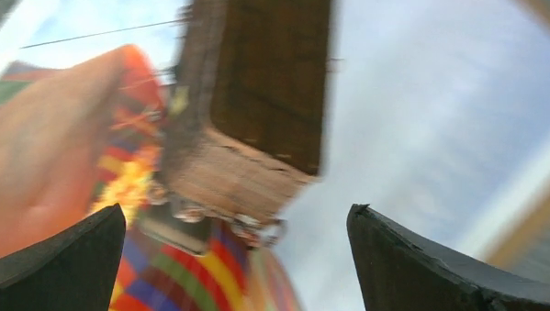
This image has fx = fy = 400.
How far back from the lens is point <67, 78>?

~22.1 cm

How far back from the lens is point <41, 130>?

~22.1 cm

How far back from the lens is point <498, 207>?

~25.0 cm

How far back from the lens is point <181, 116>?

~22.8 cm

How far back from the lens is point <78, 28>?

~22.0 cm

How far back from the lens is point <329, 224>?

~24.0 cm

